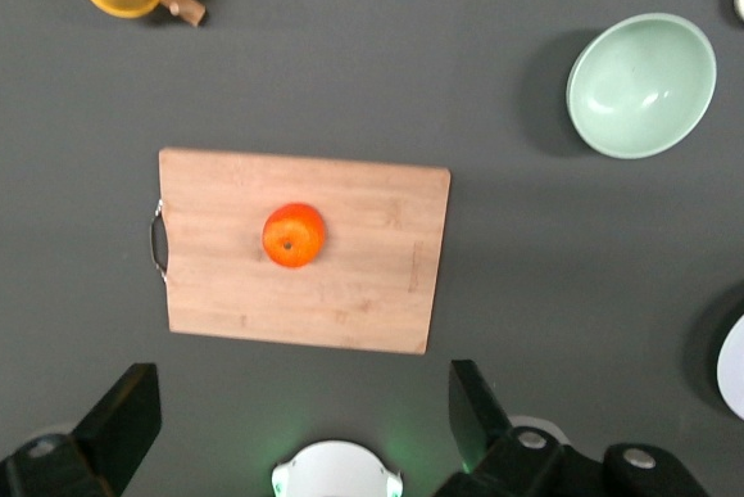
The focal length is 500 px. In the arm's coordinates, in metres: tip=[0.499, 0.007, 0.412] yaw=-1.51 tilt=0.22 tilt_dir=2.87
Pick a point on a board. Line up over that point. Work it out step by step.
Board: pixel (359, 278)
Spot straight below the gripper: (354, 151)
Gap right in the picture ~ 0.006 m
Gap up in the picture ~ -0.151 m
Picture right, in the arm's axes = (cos(yaw), sin(yaw)) = (cos(-1.51), sin(-1.51)) = (0.061, -0.998)
Picture up, in the arm's axes = (-sin(yaw), cos(yaw)) = (0.998, 0.061)
Move = gap right * picture right + gap up * picture up = 0.006 * (0.061, -0.998) + (-0.151) * (0.998, 0.061) = (-0.150, -0.015) m
Goal = tip + move = (0.499, 0.007) + (-0.150, -0.015) = (0.349, -0.008) m
Length of the move = sqrt((-0.150)**2 + (-0.015)**2) = 0.151 m
Lined up to begin with (within 0.02 m)? 0.151 >= 0.02, so no
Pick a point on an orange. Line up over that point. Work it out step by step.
Orange: pixel (293, 235)
Spot straight below the gripper: (354, 151)
Gap right in the picture ~ -0.063 m
Gap up in the picture ~ -0.074 m
Picture right, in the arm's axes = (cos(yaw), sin(yaw)) = (cos(-1.51), sin(-1.51)) = (0.061, -0.998)
Picture up, in the arm's axes = (-sin(yaw), cos(yaw)) = (0.998, 0.061)
Move = gap right * picture right + gap up * picture up = -0.063 * (0.061, -0.998) + (-0.074) * (0.998, 0.061) = (-0.078, 0.058) m
Goal = tip + move = (0.499, 0.007) + (-0.078, 0.058) = (0.421, 0.065) m
Length of the move = sqrt((-0.078)**2 + 0.058**2) = 0.097 m
Lined up to begin with (within 0.02 m)? 0.097 >= 0.02, so no
